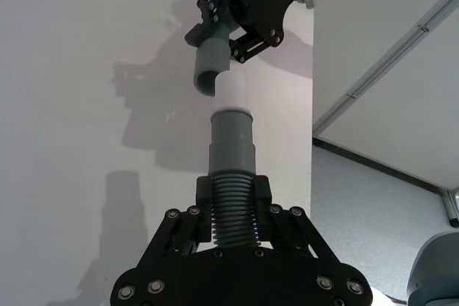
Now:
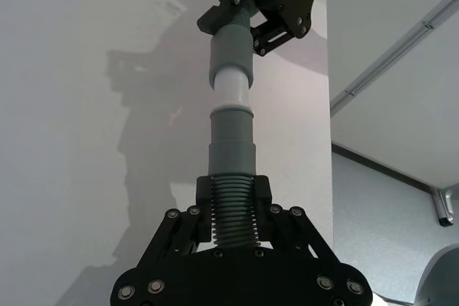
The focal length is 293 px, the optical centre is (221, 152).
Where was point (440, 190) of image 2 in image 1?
[449, 191]
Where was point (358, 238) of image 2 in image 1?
[365, 240]
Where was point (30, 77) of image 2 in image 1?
[49, 87]
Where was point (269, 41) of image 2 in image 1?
[248, 50]
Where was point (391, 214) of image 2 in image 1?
[399, 215]
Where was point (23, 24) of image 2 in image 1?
[43, 44]
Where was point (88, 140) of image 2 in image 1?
[96, 137]
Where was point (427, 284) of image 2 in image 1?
[416, 272]
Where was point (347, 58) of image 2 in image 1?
[346, 63]
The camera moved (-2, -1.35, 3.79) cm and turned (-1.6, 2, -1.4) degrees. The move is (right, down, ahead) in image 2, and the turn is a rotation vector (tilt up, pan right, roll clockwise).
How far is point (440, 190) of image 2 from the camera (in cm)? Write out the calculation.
In image 1: (449, 191)
Lens distortion: small
Corrected for the turn = (449, 191) rotated by (1.6, -2, 1.4) degrees = (431, 187)
Shift in x = 431 - 440 = -9 px, too small to triangulate
Depth ~ 166.3 cm
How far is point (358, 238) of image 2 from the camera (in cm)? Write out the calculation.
In image 1: (365, 240)
Lens distortion: small
Corrected for the turn = (365, 240) rotated by (1.6, -2, 1.4) degrees = (349, 233)
Shift in x = 349 - 358 = -9 px, too small to triangulate
Depth ~ 129.4 cm
